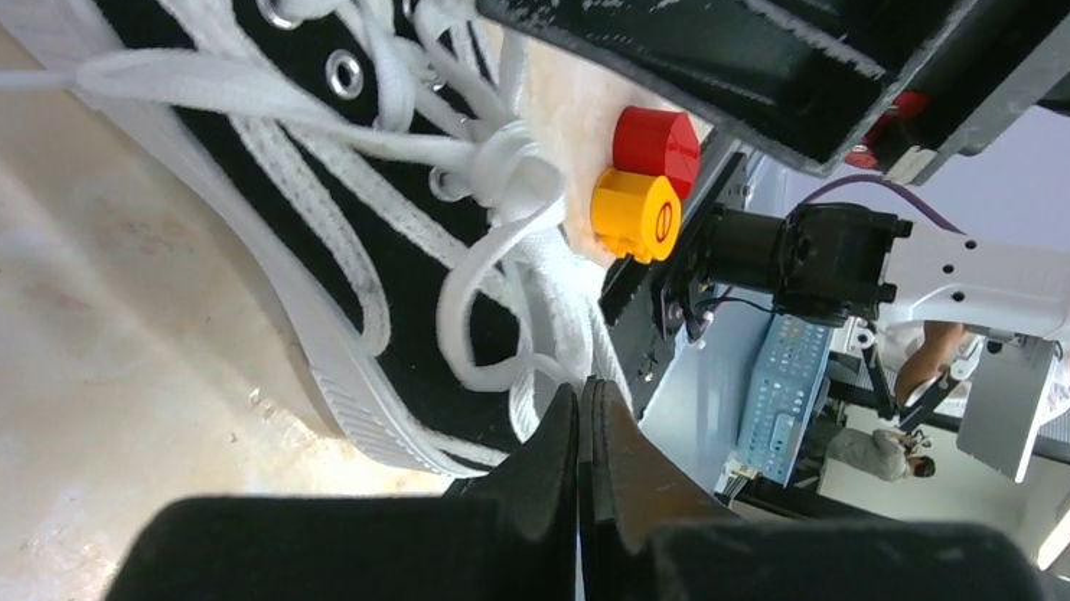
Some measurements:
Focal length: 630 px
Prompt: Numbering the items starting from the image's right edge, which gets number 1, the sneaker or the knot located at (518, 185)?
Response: the knot

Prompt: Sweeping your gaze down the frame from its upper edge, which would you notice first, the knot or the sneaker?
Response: the sneaker

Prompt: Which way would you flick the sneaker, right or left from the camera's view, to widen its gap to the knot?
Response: left

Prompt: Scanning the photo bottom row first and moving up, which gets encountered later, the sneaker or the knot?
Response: the sneaker

